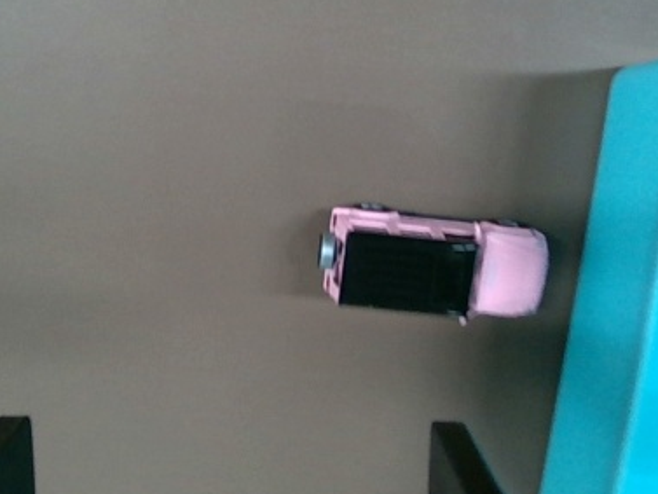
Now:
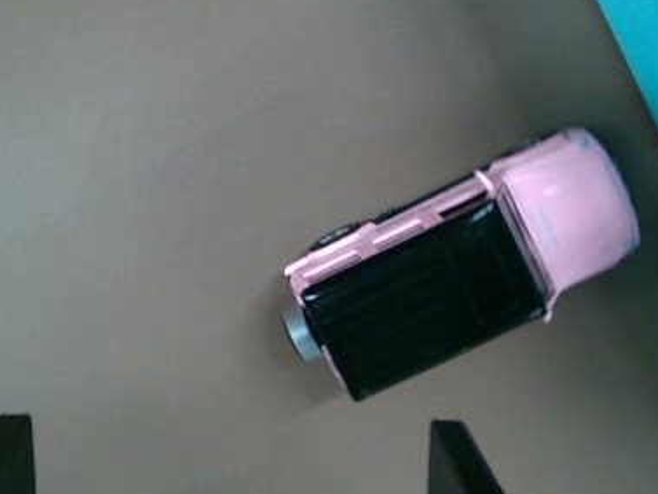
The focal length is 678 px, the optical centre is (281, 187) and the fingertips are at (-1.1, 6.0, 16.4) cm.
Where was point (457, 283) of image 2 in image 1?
[432, 275]
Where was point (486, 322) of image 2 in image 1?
[432, 304]
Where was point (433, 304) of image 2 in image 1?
[411, 279]
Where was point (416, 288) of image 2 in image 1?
[407, 265]
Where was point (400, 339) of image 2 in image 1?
[382, 287]
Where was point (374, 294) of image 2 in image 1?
[385, 255]
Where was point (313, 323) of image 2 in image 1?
[341, 250]
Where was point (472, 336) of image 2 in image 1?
[421, 307]
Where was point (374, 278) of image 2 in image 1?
[390, 247]
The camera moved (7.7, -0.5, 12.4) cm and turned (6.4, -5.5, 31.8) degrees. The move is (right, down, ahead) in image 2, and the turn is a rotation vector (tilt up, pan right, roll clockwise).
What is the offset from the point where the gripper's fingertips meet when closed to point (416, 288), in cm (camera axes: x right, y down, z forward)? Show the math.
Same point in image 1: (407, 265)
Lens distortion: small
With the camera's turn undone = (407, 265) rotated by (-6.4, 5.5, -31.8) degrees = (519, 242)
Parallax in x = 519 - 416 = 103 px
Pixels from centre = 519 - 281 = 238 px
Depth = (focal length · move right - pixels from centre · move ahead) / parallax = (678 · 7.7 - 238 · 12.4) / 103 = (5220.6 - 2951.2) / 103 = 2269.4 / 103 = 22.0 cm
Right of the camera = (x - centre x) · depth / focal length = (416 - 281) · 22.0 / 678 = 4.4 cm
Down from the camera = (y - centre y) · depth / focal length = (288 - 187) · 22.0 / 678 = 3.3 cm
Offset = (right, down, depth) - fingertips = (4.4, 3.3, 22.0) - (-1.1, 6.0, 16.4) = (5.5, -2.7, 5.6) cm
Would the fingertips close on that exact spot? no
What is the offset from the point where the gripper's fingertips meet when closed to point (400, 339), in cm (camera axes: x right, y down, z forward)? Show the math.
Same point in image 1: (382, 287)
Lens distortion: small
With the camera's turn undone = (382, 287) rotated by (-6.4, 5.5, -31.8) degrees = (509, 275)
Parallax in x = 509 - 400 = 109 px
Pixels from centre = 509 - 281 = 228 px
Depth = (focal length · move right - pixels from centre · move ahead) / parallax = (678 · 7.7 - 228 · 12.4) / 109 = (5220.6 - 2827.2) / 109 = 2393.4 / 109 = 22.0 cm
Right of the camera = (x - centre x) · depth / focal length = (400 - 281) · 22.0 / 678 = 3.9 cm
Down from the camera = (y - centre y) · depth / focal length = (339 - 187) · 22.0 / 678 = 4.9 cm
Offset = (right, down, depth) - fingertips = (3.9, 4.9, 22.0) - (-1.1, 6.0, 16.4) = (5.0, -1.1, 5.6) cm
Would the fingertips close on that exact spot? no
